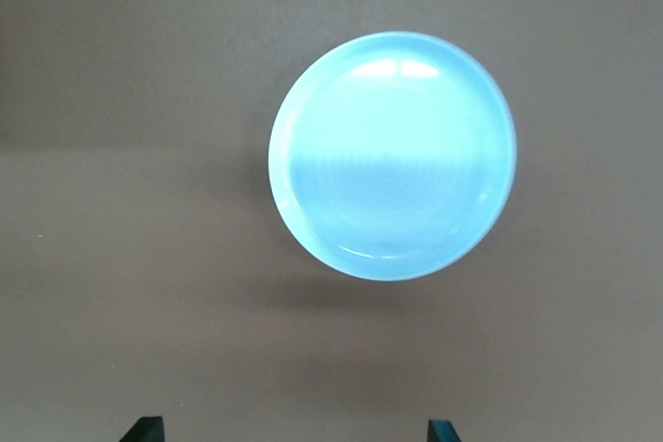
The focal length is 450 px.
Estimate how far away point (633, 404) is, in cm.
42.4
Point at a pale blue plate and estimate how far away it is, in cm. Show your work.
Pixel: (391, 157)
Edges: (392, 31), (392, 280)
Size in pixels = 280 − 31 = 249 px
True size ≈ 18.7 cm
Distance = focal length × true size ÷ size in pixels = 450 × 18.7 ÷ 249 = 33.8 cm
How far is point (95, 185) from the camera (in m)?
0.37
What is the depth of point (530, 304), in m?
0.39
